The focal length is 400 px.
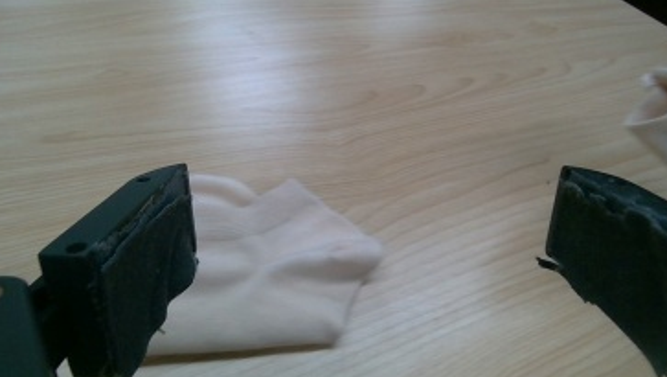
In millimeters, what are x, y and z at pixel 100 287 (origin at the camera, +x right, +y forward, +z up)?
(-36, 61, -15)

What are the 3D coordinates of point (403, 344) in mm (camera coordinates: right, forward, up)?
(31, 177, -68)

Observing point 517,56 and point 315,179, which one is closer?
point 315,179

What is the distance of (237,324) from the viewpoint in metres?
0.162

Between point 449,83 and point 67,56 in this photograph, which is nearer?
point 67,56

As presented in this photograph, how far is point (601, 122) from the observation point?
0.322 meters

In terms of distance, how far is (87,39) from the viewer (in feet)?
0.928

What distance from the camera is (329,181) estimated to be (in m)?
0.232

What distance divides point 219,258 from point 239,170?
0.210ft

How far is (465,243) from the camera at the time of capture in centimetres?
21.9

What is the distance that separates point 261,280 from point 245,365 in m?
0.034

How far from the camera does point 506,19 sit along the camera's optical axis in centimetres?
42.7

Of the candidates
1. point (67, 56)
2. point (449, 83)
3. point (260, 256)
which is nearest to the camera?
point (260, 256)

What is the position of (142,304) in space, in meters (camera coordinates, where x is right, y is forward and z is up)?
(-0.034, 0.071, -0.021)

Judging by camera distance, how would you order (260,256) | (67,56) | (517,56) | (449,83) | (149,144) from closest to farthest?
(260,256) < (149,144) < (67,56) < (449,83) < (517,56)

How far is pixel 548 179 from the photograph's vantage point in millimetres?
265

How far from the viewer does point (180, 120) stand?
0.245 m

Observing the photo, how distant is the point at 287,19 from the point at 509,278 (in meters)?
0.277

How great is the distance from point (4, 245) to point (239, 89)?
160 mm

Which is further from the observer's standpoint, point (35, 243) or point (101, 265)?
point (35, 243)

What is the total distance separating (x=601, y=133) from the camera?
0.311m

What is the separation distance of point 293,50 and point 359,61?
54mm

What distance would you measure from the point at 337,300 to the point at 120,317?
0.411 feet
